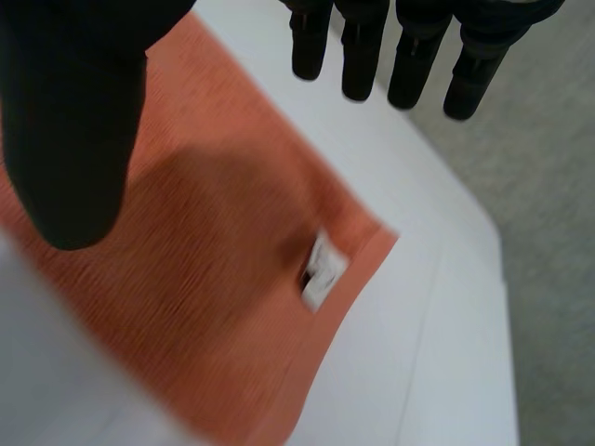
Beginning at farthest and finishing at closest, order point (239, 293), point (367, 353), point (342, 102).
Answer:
point (342, 102) > point (367, 353) > point (239, 293)

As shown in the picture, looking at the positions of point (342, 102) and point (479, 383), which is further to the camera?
point (342, 102)

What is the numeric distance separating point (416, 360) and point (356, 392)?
7.7 cm

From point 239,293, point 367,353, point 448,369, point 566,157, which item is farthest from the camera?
point 566,157

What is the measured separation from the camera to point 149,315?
0.159 metres

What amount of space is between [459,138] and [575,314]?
378 millimetres

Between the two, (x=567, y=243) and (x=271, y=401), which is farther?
(x=567, y=243)

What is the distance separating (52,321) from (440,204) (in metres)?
0.456

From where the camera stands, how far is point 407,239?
366mm

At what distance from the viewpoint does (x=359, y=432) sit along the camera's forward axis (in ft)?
0.665

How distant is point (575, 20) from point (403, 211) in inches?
14.30

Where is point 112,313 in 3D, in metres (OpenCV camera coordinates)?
(-0.075, 0.039, 0.151)

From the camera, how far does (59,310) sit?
141mm

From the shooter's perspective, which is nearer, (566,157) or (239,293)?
(239,293)

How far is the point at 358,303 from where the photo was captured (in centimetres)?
26.2

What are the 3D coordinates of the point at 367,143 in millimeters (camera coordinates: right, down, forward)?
(86, -90, 432)

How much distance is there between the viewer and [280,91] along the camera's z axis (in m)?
0.355

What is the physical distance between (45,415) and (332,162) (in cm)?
28.2

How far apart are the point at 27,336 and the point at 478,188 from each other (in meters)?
0.643

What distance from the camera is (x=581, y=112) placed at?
1.685 ft

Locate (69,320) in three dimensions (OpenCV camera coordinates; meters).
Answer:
(-0.088, 0.039, 0.141)

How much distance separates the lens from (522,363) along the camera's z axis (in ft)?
2.395

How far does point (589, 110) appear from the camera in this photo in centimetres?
50.8
